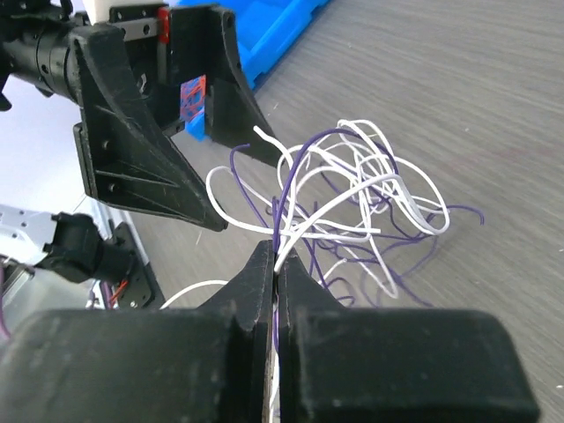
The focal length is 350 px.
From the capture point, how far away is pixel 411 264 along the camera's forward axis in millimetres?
350

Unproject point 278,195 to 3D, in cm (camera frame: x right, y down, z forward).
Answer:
(-0.6, -2.2, 48.2)

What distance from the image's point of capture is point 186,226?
0.563m

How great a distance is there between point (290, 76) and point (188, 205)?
0.429m

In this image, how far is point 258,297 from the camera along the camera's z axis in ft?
0.282

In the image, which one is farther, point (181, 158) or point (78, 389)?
point (181, 158)

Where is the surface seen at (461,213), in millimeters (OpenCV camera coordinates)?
(178, 3, 343)

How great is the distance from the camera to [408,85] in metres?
0.437

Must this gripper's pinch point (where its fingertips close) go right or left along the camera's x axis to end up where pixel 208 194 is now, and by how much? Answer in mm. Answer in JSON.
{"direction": "left", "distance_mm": 41}

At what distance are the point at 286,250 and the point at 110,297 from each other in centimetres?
55.8

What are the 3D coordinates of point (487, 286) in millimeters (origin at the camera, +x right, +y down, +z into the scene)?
(184, 68, 307)

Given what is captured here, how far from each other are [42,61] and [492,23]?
0.463 metres

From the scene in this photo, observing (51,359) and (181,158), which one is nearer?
(51,359)

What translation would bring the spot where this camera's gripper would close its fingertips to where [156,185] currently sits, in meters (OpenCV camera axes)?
(-0.073, -0.033, 0.058)

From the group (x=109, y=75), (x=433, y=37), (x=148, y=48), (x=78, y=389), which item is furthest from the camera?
(x=433, y=37)

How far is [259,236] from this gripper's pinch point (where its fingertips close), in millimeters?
325

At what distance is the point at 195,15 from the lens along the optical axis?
0.231 meters

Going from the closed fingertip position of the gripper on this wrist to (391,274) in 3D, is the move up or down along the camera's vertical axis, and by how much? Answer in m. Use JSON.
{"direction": "down", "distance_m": 0.048}

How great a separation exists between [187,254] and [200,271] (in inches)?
1.83

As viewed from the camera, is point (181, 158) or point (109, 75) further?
point (181, 158)

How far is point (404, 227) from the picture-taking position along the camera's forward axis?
36.9 cm

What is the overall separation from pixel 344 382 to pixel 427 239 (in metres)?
0.352

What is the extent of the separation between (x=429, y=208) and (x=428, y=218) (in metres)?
0.013

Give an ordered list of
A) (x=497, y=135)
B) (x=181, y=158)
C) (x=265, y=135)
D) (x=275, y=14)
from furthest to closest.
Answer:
(x=275, y=14) → (x=497, y=135) → (x=265, y=135) → (x=181, y=158)

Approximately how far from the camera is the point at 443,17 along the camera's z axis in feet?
1.469

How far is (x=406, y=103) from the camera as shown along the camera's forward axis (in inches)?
16.82

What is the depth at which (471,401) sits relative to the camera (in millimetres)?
29
